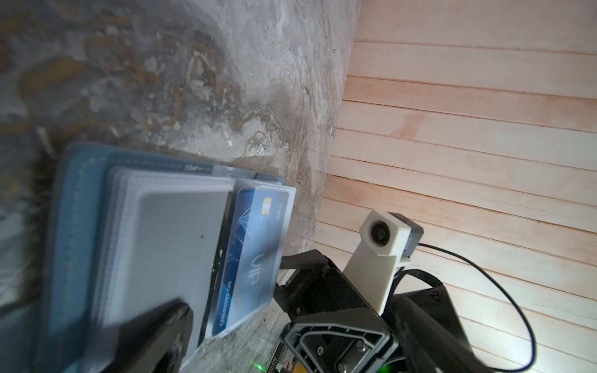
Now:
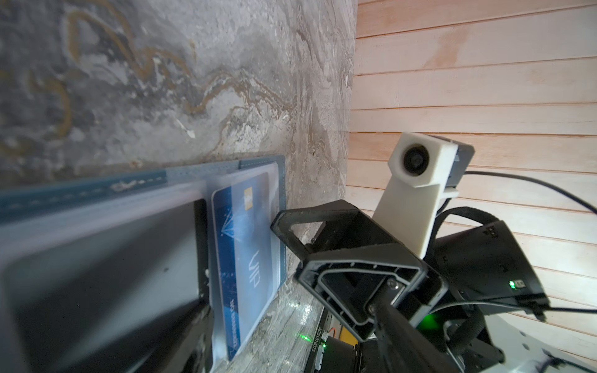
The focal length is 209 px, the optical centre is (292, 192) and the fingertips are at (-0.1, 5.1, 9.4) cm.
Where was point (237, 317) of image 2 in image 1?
[230, 299]
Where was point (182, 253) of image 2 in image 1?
[212, 229]
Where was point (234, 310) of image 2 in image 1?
[229, 292]
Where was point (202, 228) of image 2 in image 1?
[227, 214]
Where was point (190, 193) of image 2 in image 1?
[227, 185]
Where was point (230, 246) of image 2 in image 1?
[241, 235]
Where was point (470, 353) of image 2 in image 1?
out of view
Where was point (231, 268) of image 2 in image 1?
[234, 253]
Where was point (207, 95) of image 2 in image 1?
[245, 118]
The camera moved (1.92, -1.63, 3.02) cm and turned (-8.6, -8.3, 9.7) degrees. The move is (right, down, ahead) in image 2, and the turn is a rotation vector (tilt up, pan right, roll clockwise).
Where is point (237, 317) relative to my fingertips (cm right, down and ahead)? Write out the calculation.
Match in image 1: (230, 299)
Lens distortion: small
Corrected for the turn = (230, 299) rotated by (8.6, 8.3, -9.7) degrees = (279, 266)
Disparity in y = 266 − 317 = -51 px
Pixels from centre = 266 − 192 = 74 px
Depth = (focal length × move down − pixels from centre × move ahead) / disparity = (209 × (-1.63) − 74 × 3.02) / (-51) = (-340.67 − 223.48) / (-51) = -564.15 / (-51) = 11.1 cm
Right of the camera ≈ -2.9 cm
Down from the camera ≈ 6.2 cm
Offset = (right, down, depth) − fingertips = (-2.9, 6.2, 11.1) − (-0.1, 5.1, 9.4) = (-2.8, 1.1, 1.7) cm
Between the fingers? maybe
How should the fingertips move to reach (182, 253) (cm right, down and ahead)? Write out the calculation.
Match in image 1: (212, 229)
Lens distortion: small
Corrected for the turn = (212, 229) rotated by (8.6, 8.3, -9.7) degrees = (250, 206)
Disparity in x = 250 − 182 = 68 px
Pixels from centre = 250 − 292 = -42 px
Depth = (focal length × move right − pixels from centre × move ahead) / disparity = (209 × 1.92 − (-42) × 3.02) / 68 = (401.28 − (-126.84)) / 68 = 528.12 / 68 = 7.8 cm
Right of the camera ≈ -4.1 cm
Down from the camera ≈ 2.1 cm
Offset = (right, down, depth) − fingertips = (-4.1, 2.1, 7.8) − (-0.1, 5.1, 9.4) = (-4.0, -3.0, -1.6) cm
Between the fingers? no
